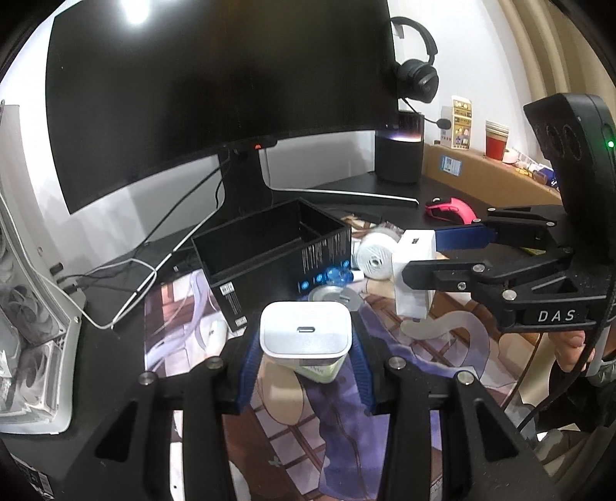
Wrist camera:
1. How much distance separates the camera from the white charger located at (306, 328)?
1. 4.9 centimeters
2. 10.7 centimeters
2. 10.7 centimeters
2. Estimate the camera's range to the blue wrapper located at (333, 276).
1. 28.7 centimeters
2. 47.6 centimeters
1. 28.7 centimeters
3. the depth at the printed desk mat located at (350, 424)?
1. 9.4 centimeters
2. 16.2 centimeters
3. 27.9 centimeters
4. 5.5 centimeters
2. 16.2 centimeters
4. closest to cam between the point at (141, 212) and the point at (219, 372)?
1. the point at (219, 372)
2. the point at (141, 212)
1. the point at (219, 372)
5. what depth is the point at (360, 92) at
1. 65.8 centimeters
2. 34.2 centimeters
2. 34.2 centimeters
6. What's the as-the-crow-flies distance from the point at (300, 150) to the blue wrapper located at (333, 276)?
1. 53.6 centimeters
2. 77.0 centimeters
1. 53.6 centimeters
